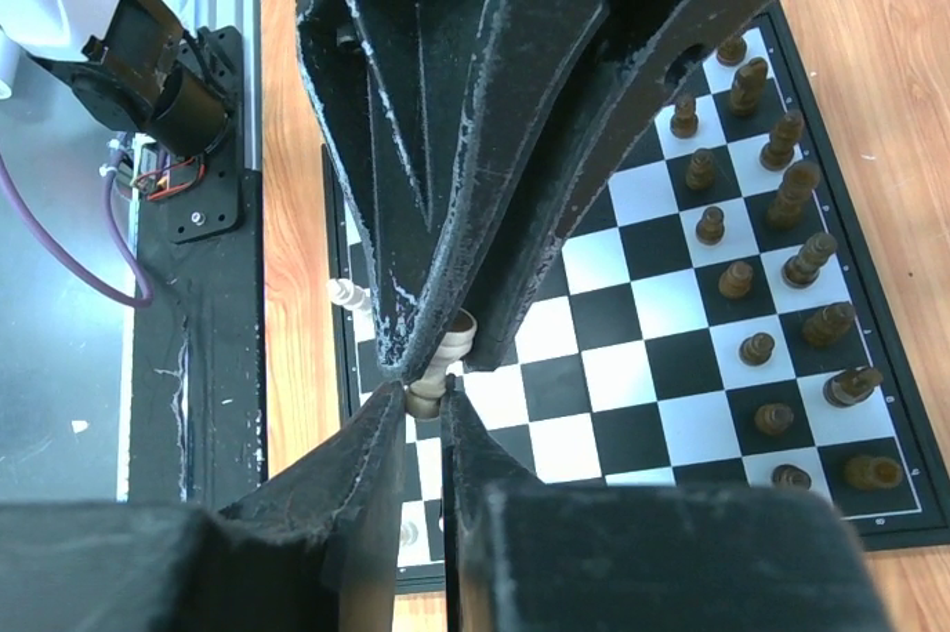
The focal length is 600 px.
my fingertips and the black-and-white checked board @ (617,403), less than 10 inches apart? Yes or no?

Yes

